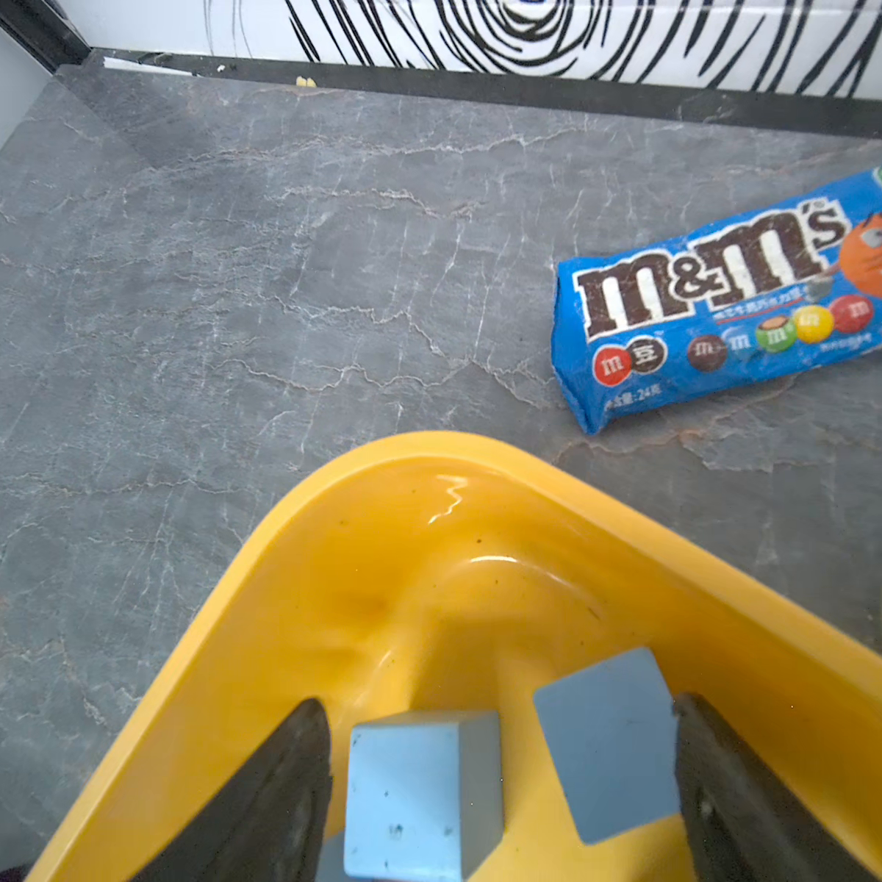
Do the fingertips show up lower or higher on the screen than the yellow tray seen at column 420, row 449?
lower

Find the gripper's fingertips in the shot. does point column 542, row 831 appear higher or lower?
lower

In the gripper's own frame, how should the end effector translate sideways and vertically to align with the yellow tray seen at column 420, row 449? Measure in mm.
left 18, up 39

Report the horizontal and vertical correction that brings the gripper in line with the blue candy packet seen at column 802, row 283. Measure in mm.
right 90, up 61

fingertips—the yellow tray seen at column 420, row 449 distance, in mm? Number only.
53

